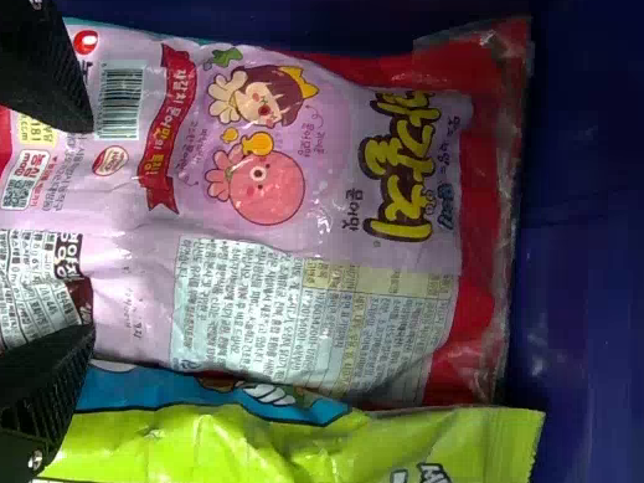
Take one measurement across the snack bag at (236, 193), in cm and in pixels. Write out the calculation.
Actual size ≈ 12.4 cm
Edge pixels: (224, 370), (247, 46)
Apparent size = √((247 − 224)² + (370 − 46)²) = 325 px
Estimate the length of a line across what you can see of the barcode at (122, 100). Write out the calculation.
Actual size ≈ 1.5 cm
Edge pixels: (99, 98), (139, 102)
Apparent size = √((139 − 99)² + (102 − 98)²) = 40 px
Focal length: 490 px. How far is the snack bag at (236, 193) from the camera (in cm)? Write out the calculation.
Distance = focal length × actual size ÷ apparent size = 490 × 12.4 ÷ 325 = 18.7 cm
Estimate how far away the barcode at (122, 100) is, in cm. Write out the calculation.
Distance = focal length × actual size ÷ apparent size = 490 × 1.5 ÷ 40 = 18.4 cm
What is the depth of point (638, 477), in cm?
13.0
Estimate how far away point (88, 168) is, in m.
0.178
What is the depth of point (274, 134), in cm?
17.5
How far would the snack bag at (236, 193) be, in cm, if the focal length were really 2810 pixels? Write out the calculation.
Distance = focal length × actual size ÷ apparent size = 2810 × 12.4 ÷ 325 = 107.2 cm
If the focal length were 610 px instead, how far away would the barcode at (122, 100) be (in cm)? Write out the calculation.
Distance = focal length × actual size ÷ apparent size = 610 × 1.5 ÷ 40 = 22.9 cm
